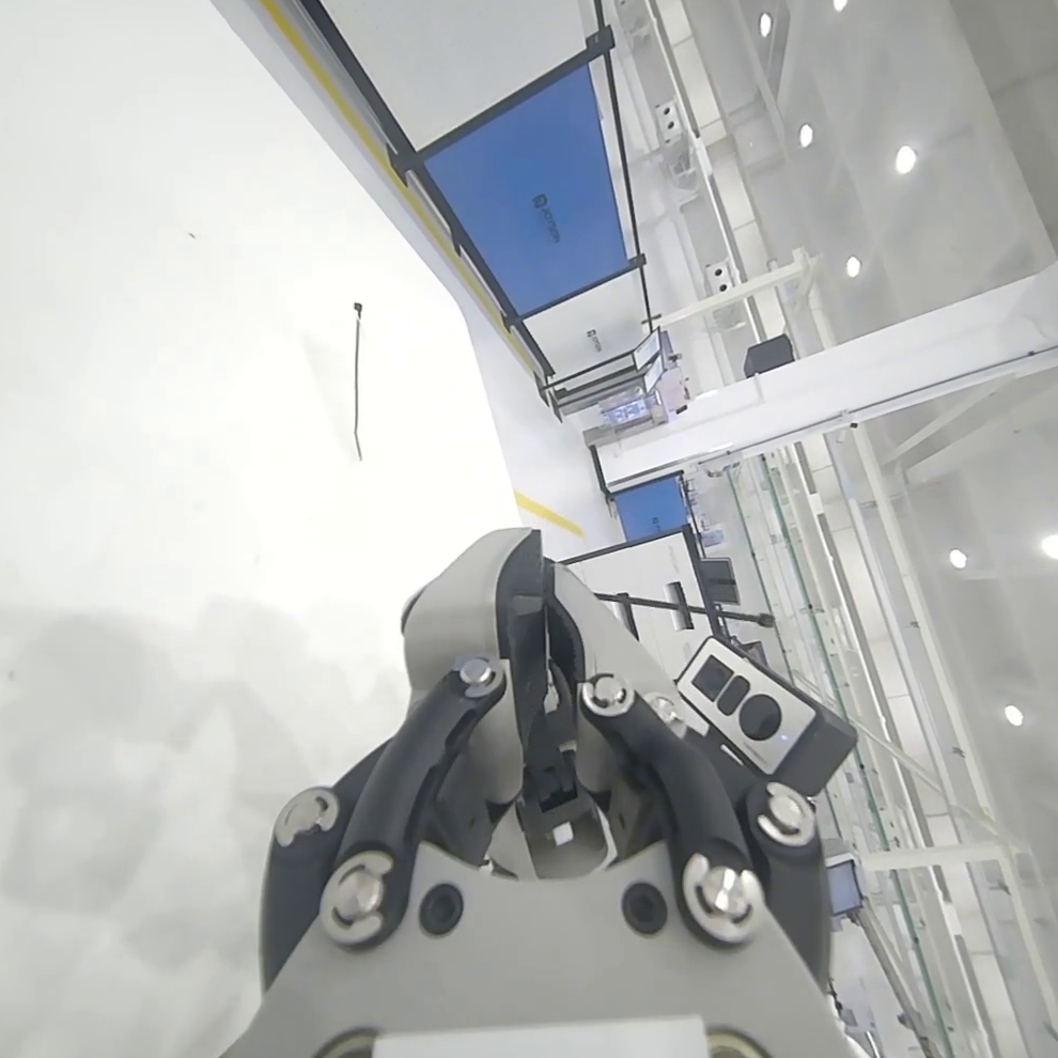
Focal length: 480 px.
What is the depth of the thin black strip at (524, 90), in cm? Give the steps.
Real size ≈ 91.6 cm
Edges: (401, 172), (612, 33)
Size in pixels = √((612 - 401)² + (172 - 33)²) = 253 px
Depth = focal length · real size / size in pixels = 480 · 91.6 / 253 = 173.8 cm
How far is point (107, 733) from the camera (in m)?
0.157
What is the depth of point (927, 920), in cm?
405.2
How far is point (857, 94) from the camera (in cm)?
351.4
